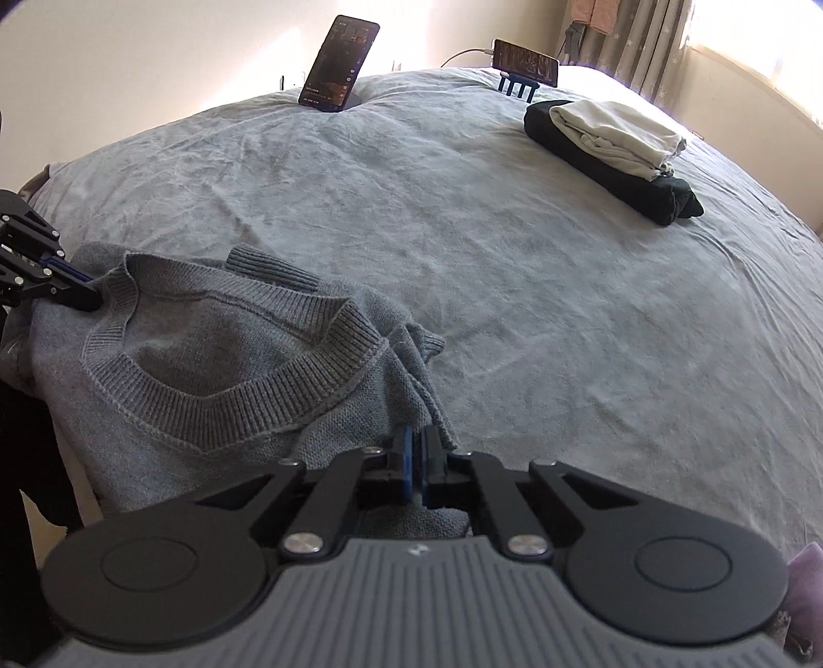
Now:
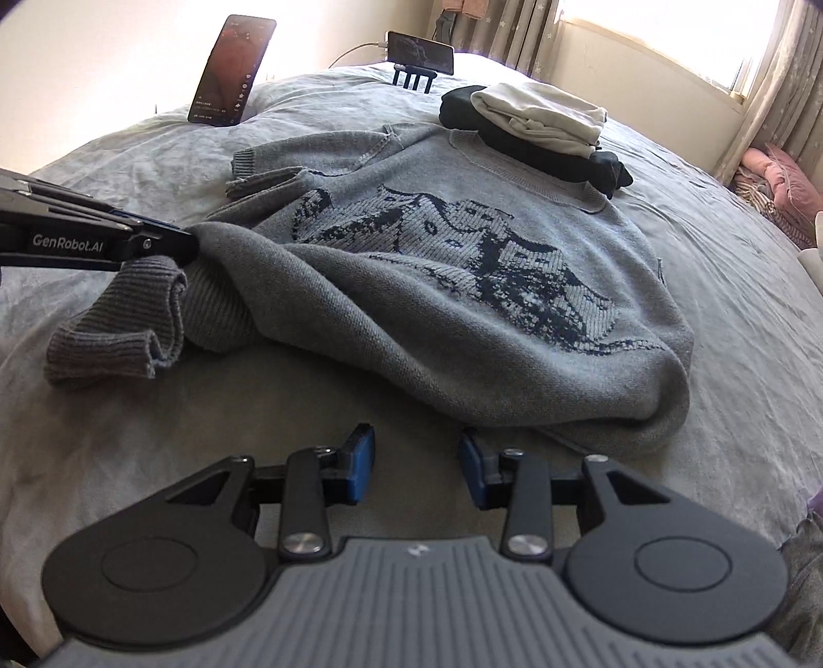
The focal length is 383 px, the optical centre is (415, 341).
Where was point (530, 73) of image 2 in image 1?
[654, 97]
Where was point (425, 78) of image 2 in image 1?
[528, 88]
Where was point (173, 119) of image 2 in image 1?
[285, 100]
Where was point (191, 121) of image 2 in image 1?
[300, 103]
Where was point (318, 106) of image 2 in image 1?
[413, 104]
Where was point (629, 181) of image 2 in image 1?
[698, 212]
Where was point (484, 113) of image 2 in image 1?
[560, 127]
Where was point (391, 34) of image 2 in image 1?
[498, 42]
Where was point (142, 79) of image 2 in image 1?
[270, 53]
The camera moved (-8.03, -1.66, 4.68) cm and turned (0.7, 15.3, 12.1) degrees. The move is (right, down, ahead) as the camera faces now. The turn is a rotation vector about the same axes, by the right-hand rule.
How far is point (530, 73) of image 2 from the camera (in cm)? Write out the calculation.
Same point in image 1: (654, 97)
Lens distortion: too large to triangulate
Estimated depth: about 184.6 cm
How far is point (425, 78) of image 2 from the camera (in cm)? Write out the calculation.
Same point in image 1: (528, 88)
Lens distortion: too large to triangulate
Estimated depth: about 74.9 cm
